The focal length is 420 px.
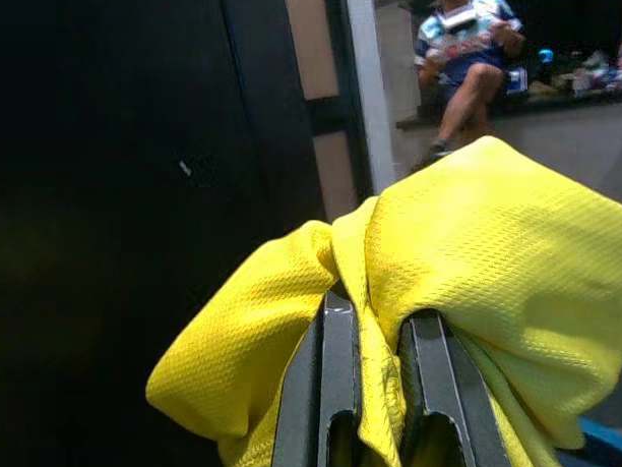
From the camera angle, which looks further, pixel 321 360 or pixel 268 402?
pixel 268 402

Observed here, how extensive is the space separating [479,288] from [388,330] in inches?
0.79

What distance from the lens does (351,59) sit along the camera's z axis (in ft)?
3.30

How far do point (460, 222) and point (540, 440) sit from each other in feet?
0.18

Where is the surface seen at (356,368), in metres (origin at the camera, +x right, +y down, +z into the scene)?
(0.008, 0.024, 0.075)

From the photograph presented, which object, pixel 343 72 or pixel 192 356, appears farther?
pixel 343 72

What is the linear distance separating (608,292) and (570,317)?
1.1cm

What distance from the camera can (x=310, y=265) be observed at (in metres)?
0.10

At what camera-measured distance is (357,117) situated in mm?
1044

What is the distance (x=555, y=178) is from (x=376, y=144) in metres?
1.08

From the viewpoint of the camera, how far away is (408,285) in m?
0.09

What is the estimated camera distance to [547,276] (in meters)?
0.09

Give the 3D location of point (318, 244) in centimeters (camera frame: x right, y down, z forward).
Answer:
(0.2, 0.3, 11.1)

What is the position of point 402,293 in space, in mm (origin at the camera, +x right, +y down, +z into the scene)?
(19, 12, 84)

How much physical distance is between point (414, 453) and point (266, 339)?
4.2 cm

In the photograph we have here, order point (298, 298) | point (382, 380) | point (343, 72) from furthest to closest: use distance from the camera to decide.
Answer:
point (343, 72) → point (298, 298) → point (382, 380)

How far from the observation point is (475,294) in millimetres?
82

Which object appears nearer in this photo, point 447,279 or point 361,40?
point 447,279

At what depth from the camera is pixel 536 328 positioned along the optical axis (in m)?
0.09

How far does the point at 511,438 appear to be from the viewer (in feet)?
0.29

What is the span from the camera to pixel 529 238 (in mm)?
91

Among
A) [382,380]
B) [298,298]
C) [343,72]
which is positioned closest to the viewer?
[382,380]

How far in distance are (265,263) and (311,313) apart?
0.071 ft
